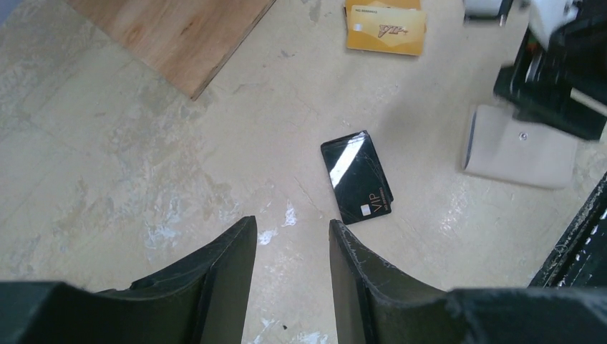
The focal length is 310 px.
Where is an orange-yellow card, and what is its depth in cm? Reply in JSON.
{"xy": [385, 29], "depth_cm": 35.3}
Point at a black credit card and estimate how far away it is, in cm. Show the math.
Pixel: (357, 177)
Edge pixels: (345, 136), (370, 218)
Apparent span = √((370 − 345)² + (218 − 136)²) = 86 px
True span ≈ 9.3 cm
Distance from the camera = focal length × true span / apparent span = 310 × 9.3 / 86 = 33.5 cm
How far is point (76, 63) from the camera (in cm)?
38.5
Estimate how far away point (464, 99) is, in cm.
34.9
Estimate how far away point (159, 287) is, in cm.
6.6
